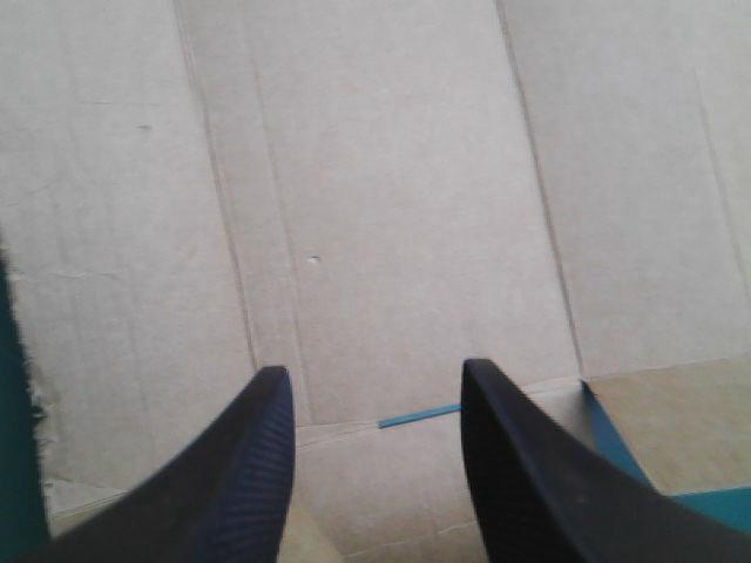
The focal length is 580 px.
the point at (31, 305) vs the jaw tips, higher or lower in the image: higher
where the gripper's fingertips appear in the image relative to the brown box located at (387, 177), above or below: below
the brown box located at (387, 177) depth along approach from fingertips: 217 millimeters
